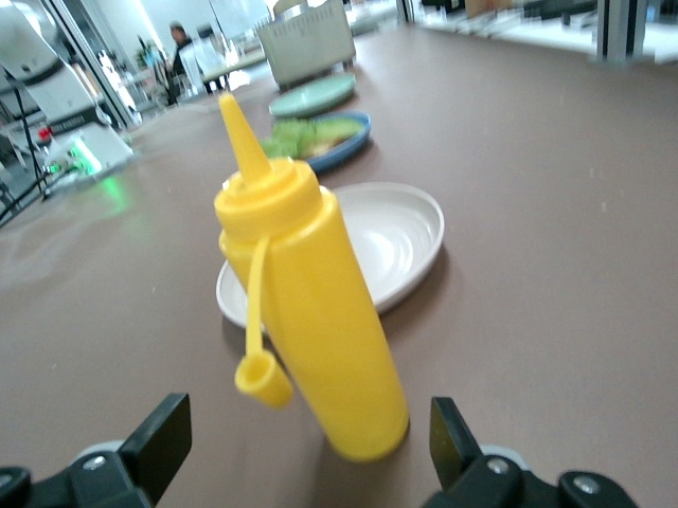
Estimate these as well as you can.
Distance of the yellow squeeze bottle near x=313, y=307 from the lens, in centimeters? 14.8 cm
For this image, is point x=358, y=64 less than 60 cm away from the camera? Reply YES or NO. NO
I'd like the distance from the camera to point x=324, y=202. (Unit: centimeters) 14.4 cm
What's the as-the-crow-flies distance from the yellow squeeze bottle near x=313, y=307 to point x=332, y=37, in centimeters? 117.3 cm
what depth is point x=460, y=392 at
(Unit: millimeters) 223 mm
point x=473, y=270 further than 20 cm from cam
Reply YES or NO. YES
